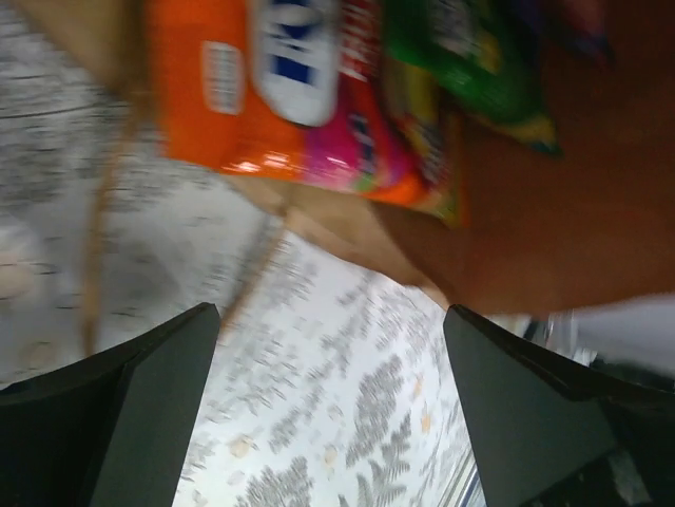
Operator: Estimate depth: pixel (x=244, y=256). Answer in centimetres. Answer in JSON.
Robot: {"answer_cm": 17.1}
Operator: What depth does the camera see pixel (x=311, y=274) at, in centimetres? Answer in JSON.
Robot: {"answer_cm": 20.4}
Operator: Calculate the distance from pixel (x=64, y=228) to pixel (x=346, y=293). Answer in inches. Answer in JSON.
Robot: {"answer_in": 5.5}
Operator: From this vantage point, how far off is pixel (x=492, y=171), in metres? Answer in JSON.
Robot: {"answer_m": 0.248}
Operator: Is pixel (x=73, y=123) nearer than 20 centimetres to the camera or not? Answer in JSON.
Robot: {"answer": true}
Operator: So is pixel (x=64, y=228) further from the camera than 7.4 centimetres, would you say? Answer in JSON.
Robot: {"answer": true}
